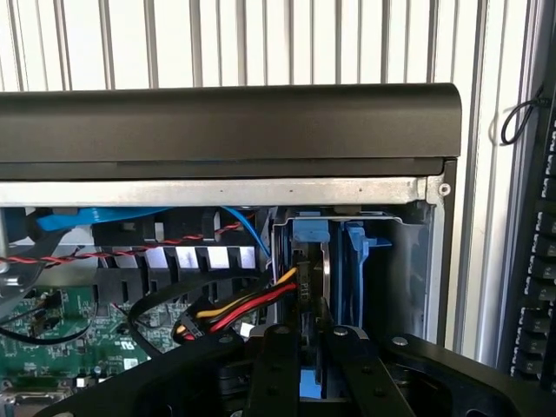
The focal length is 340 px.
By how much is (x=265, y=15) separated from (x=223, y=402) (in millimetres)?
297

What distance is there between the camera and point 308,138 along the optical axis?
135mm

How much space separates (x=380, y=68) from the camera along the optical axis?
29.5 centimetres

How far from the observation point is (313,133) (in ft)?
0.443

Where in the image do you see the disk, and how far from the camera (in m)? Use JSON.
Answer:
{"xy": [317, 276], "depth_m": 0.167}

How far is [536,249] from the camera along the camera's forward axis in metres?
0.286

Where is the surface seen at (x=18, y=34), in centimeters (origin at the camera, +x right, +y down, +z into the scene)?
(-23.1, -15.9, 30.2)

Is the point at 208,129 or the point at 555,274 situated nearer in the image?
the point at 208,129

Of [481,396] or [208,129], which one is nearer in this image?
[481,396]

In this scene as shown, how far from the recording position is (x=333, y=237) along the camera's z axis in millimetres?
197

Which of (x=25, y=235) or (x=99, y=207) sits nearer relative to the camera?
(x=99, y=207)

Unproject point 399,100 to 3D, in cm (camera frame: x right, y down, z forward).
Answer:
(4.8, -4.4, 13.5)

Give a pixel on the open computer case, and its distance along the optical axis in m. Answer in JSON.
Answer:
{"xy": [260, 191], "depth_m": 0.141}

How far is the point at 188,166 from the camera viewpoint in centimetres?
14.0

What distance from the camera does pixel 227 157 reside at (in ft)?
0.451

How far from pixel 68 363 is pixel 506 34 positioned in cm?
49.7

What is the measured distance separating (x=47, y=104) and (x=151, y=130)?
0.153 ft

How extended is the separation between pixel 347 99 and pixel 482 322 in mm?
300

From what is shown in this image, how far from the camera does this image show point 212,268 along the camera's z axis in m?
0.227
